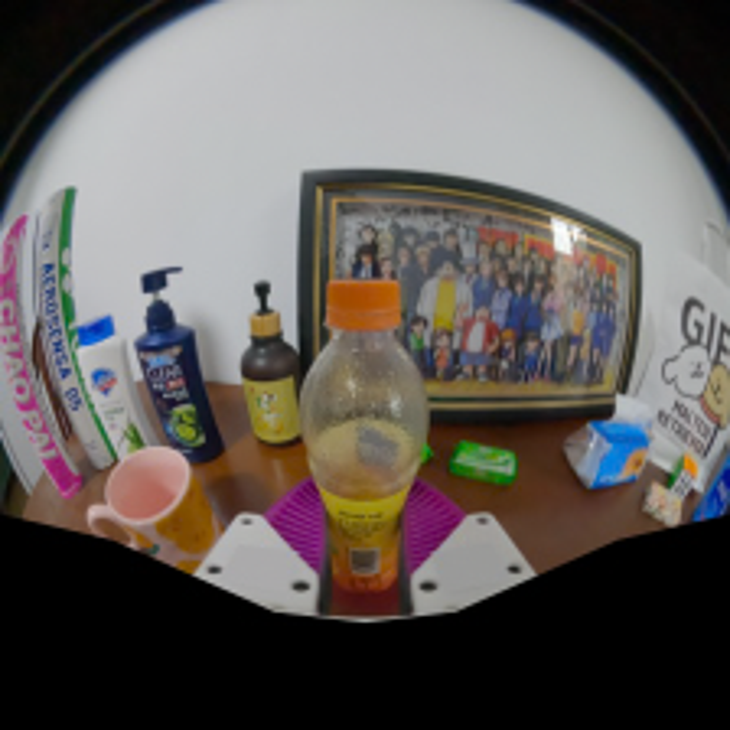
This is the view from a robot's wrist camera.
**closest to cam between the spot at [474, 464] and the spot at [161, 249]?**
the spot at [474, 464]

**Tell me how far into the scene the spot at [278, 180] sits, measured from the camera.**
approximately 36.0 centimetres

**Determine the distance from the spot at [161, 249] to the spot at [278, 180].**
approximately 26.2 centimetres

**Looking at this photo, what's the depth of the spot at [493, 281]?**
approximately 35.9 centimetres

**i need the depth for the spot at [213, 379]**
approximately 50.1 centimetres

